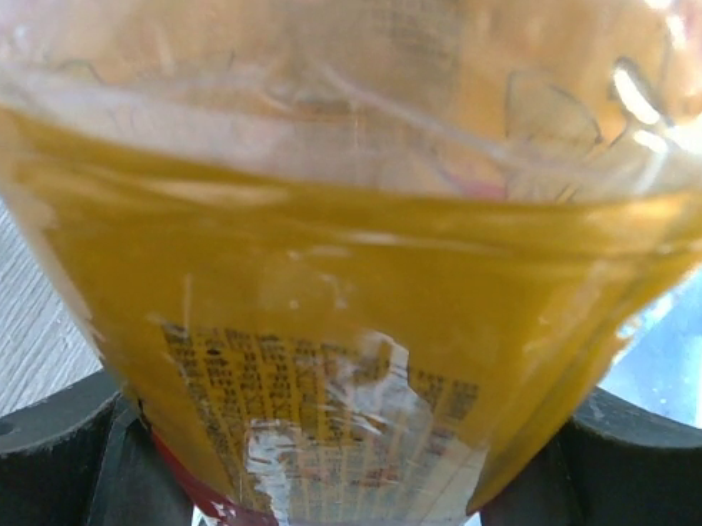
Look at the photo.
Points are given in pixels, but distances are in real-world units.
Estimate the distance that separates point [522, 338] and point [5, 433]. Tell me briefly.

roughly 6.7 centimeters

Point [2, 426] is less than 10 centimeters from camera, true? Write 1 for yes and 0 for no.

1

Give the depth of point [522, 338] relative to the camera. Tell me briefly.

4.4 centimeters from the camera.

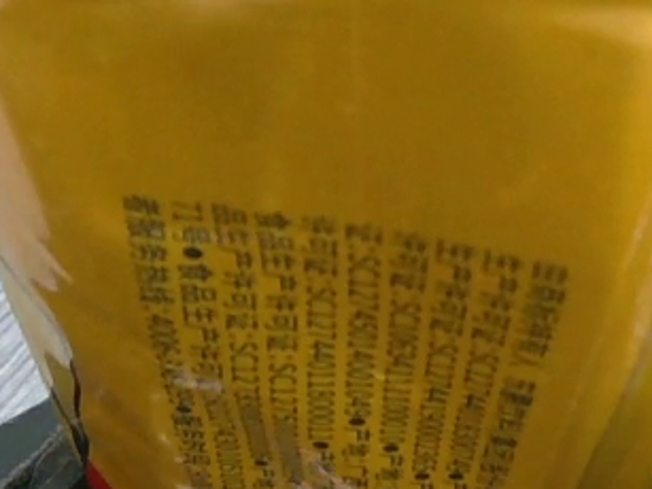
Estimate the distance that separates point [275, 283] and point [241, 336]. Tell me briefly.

roughly 0.6 centimeters

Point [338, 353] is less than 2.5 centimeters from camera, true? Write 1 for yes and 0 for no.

0

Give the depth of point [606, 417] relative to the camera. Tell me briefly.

6.5 centimeters from the camera.

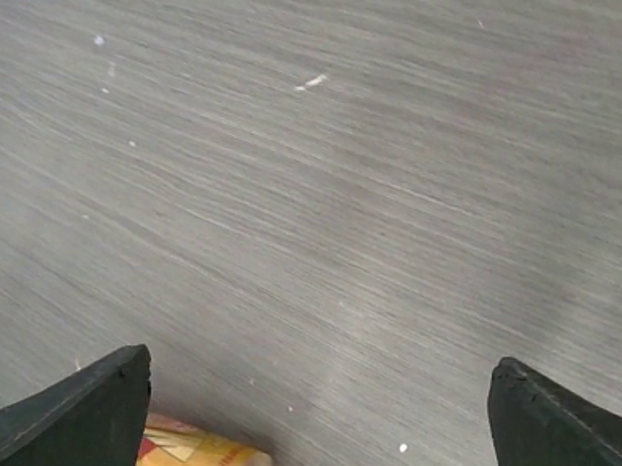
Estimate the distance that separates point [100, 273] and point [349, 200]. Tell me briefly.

roughly 22.1 centimeters

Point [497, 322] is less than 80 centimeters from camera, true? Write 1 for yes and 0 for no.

1

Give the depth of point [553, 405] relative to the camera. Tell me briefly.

10.4 centimeters from the camera.

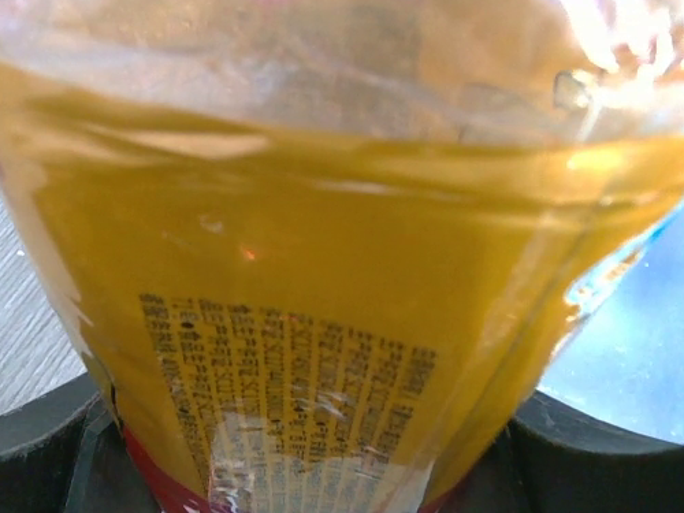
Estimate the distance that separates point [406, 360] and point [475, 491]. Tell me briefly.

roughly 4.8 centimeters

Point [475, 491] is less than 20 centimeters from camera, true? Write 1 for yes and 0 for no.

1

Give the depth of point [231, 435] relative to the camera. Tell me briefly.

7.1 centimeters from the camera.

